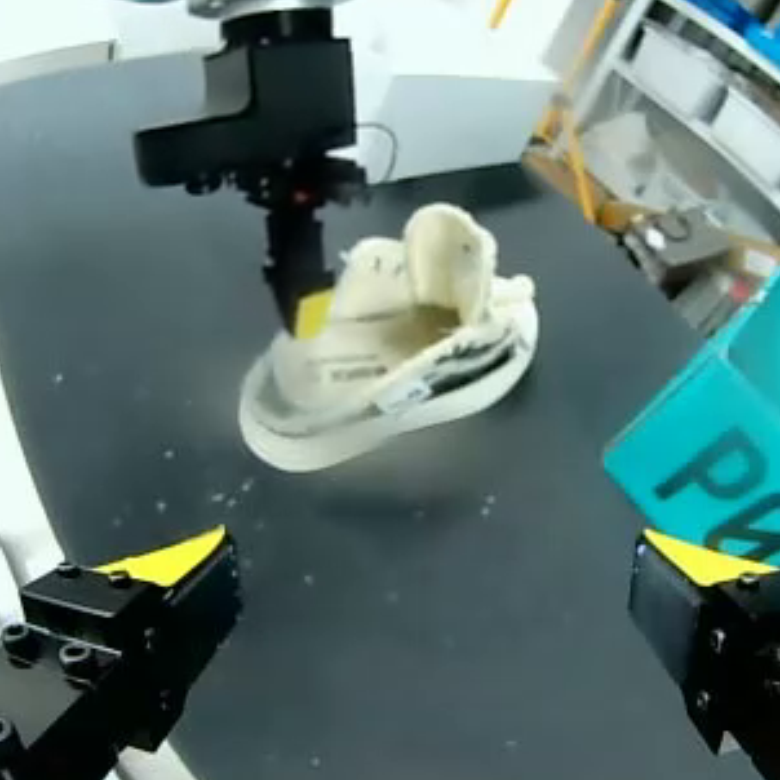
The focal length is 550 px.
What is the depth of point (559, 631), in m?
0.34
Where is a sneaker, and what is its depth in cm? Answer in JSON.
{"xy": [424, 295], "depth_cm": 39.9}
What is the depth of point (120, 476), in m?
0.29
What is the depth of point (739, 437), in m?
0.34
